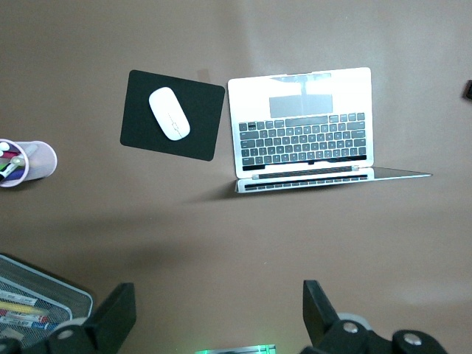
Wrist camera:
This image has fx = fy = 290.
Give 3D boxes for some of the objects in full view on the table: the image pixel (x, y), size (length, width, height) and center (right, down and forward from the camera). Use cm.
1. silver laptop: [311, 129], [37.5, 23.2, 10.1], [18.0, -10.0, 56.9] cm

